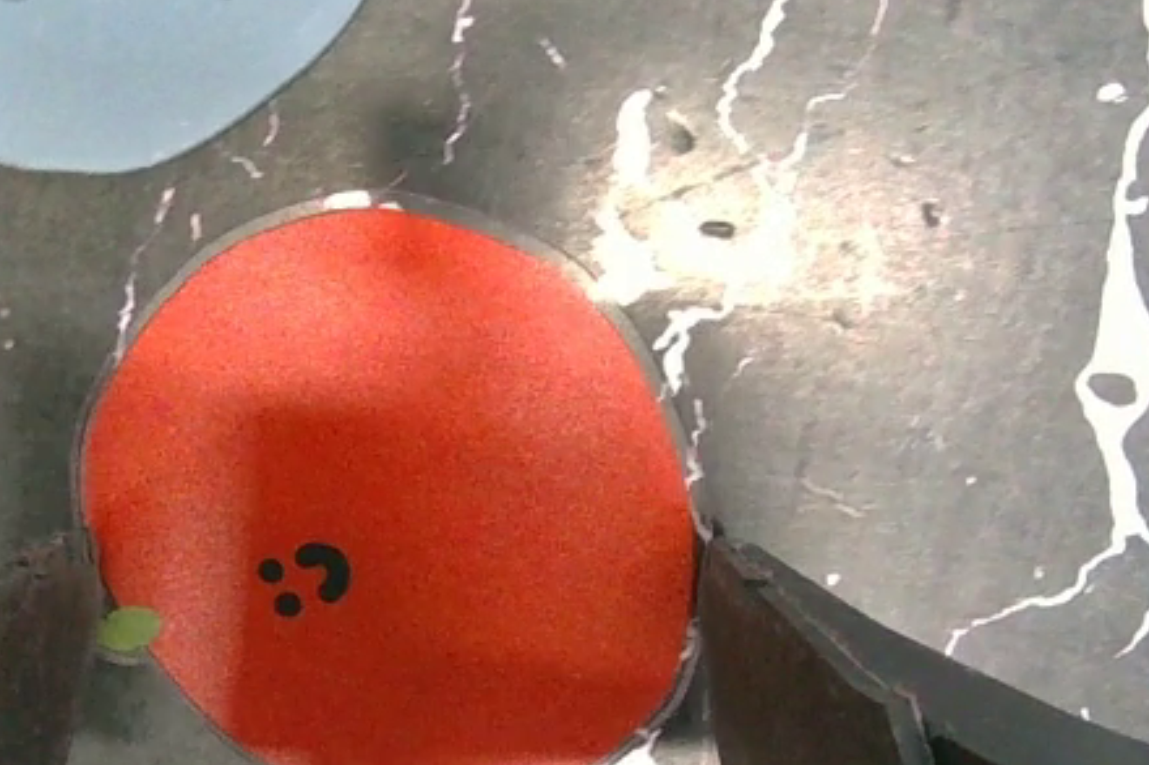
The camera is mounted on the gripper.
Input: To slide the red coaster at <390, 510> to the horizontal centre of the photo, which way should it move, right or left? Format: JSON
Output: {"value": "right"}
Input: Viewed in portrait after a clockwise quarter-turn, does the red coaster at <390, 510> lie toward the bottom or top? Format: JSON
Output: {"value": "top"}
